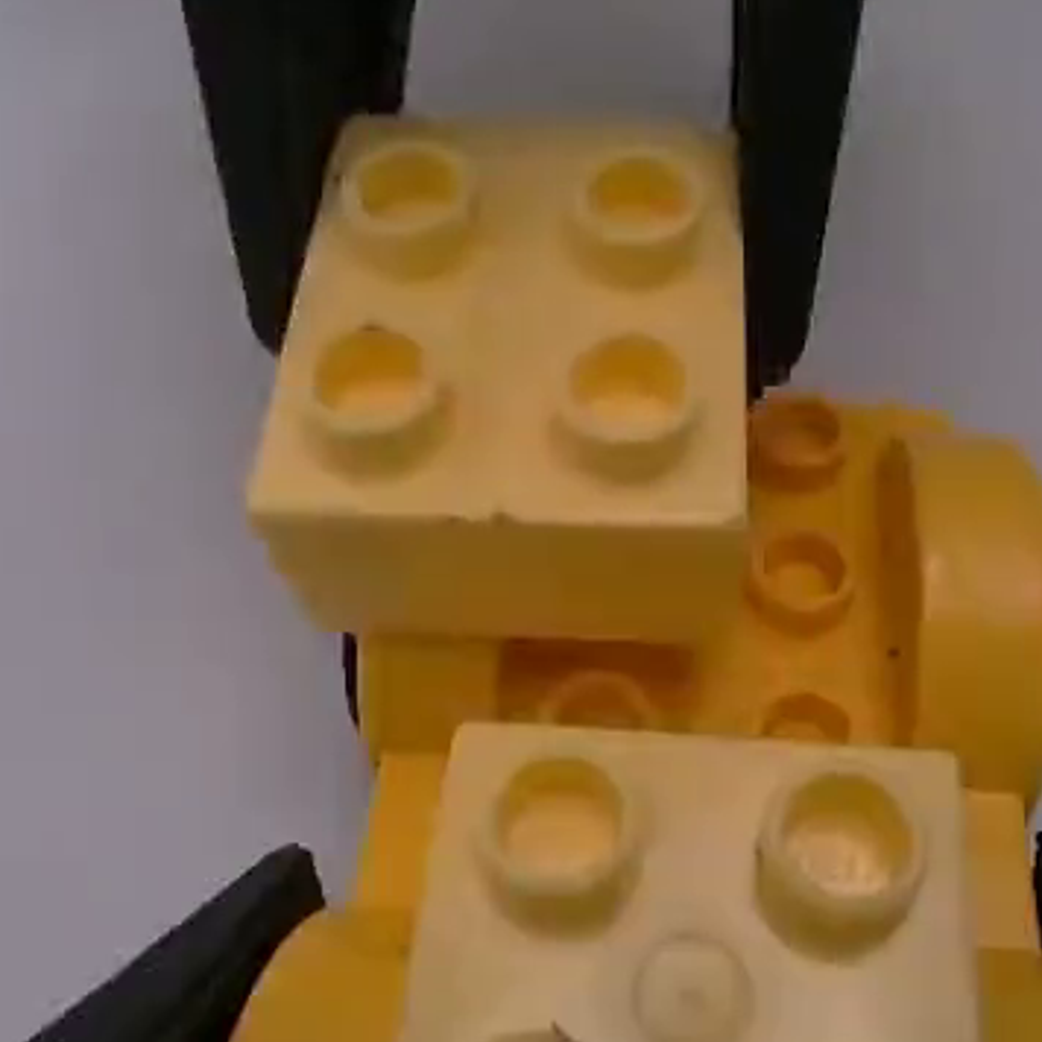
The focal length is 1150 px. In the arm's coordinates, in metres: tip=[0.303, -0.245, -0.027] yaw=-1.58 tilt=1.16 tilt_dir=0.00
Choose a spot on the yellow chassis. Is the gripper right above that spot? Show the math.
Yellow chassis: pixel (853, 627)
Going straight down, the gripper lands at: (680, 905)
Offset right in the image: about 0.015 m
Offset up in the image: about 0.018 m
Image right, in the arm's axes = (cos(yaw), sin(yaw)) = (cos(-1.58), sin(-1.58)) = (-0.009, -1.000)
Image up, in the arm's axes = (-sin(yaw), cos(yaw)) = (1.000, -0.009)
Move = offset right * image right + offset up * image up = 0.015 * (-0.009, -1.000) + 0.018 * (1.000, -0.009) = (0.018, -0.015) m
New position = tip + move = (0.303, -0.245) + (0.018, -0.015) = (0.321, -0.260) m
Distance to move = sqrt(0.018^2 + (-0.015)^2) = 0.023 m
Lined up (within 0.02 m)? 0.023 >= 0.02, so no
